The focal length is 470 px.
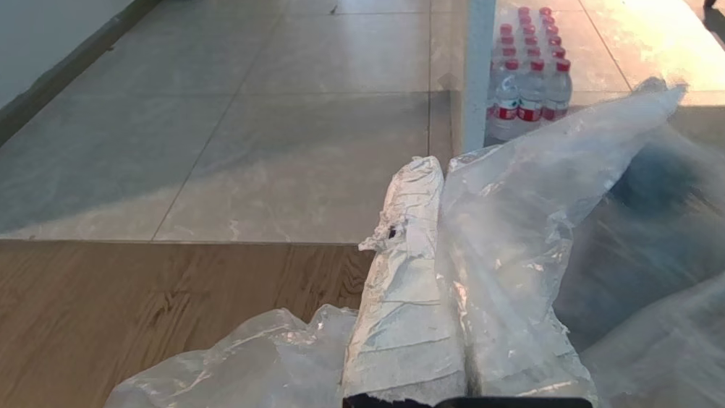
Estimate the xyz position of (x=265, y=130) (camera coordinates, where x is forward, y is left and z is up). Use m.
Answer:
(1.352, 0.273, 0.207)

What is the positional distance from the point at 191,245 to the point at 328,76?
754 mm

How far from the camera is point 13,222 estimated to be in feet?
3.81

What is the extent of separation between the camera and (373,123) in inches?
52.42

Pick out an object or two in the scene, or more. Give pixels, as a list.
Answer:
- trash bag (516, 194)

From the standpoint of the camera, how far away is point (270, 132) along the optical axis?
134.4 centimetres

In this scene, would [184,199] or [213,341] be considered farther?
[184,199]

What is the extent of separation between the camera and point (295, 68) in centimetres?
160.7

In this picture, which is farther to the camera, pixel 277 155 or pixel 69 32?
pixel 69 32

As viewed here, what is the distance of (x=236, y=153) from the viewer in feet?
4.21

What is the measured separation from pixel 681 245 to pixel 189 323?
99.8 centimetres

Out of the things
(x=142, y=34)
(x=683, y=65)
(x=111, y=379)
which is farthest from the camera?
(x=142, y=34)

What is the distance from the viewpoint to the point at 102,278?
39.84 inches

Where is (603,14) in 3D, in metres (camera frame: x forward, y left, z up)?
(1.736, -0.935, 0.735)

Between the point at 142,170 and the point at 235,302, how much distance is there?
0.54 m

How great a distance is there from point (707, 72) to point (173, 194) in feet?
5.31

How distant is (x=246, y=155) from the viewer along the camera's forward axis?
1.27 metres

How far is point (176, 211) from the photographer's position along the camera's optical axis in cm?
114.0
